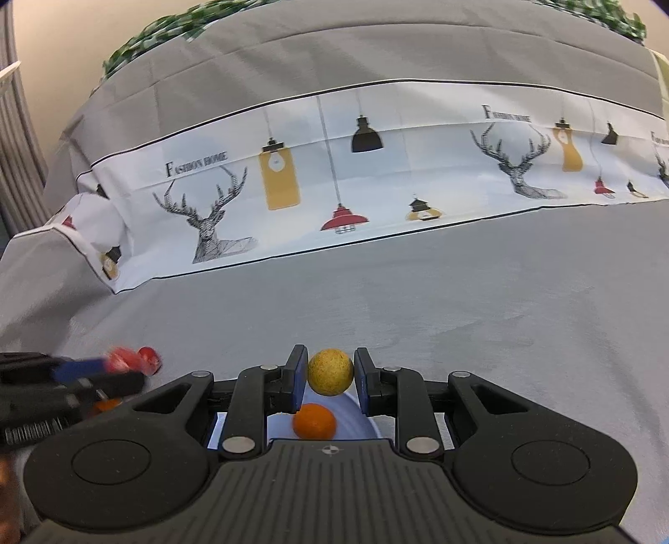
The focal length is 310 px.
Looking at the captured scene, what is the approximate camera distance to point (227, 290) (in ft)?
1.427

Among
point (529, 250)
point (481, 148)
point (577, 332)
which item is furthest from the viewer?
point (481, 148)

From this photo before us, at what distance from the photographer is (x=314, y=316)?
0.366m

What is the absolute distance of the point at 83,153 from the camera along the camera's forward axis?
18.91 inches

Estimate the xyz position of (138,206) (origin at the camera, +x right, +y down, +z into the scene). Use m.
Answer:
(-0.380, -0.147, 0.519)

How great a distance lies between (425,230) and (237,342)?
0.320 m

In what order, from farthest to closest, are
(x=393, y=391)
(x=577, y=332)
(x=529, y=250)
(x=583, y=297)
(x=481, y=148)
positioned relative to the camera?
(x=481, y=148) > (x=529, y=250) > (x=583, y=297) > (x=577, y=332) > (x=393, y=391)

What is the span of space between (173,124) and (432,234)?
1.687ft

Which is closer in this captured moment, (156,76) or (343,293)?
(343,293)

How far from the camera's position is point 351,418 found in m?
0.241

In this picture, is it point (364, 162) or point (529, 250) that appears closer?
point (529, 250)

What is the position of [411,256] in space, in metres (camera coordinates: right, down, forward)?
(0.111, -0.033, 0.421)

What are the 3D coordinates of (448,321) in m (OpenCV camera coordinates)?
(0.127, 0.044, 0.319)

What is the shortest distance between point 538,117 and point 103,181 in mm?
893

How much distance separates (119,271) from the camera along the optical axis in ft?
1.690

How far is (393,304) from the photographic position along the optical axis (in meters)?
0.358

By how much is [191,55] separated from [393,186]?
47.5 centimetres

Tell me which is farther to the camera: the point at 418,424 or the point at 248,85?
the point at 248,85

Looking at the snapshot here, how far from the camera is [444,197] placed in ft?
1.710

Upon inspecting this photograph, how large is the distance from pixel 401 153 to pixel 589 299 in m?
0.390

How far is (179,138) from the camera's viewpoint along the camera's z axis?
0.504 m

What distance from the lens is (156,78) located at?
45.5 centimetres

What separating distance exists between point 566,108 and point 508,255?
42.3cm
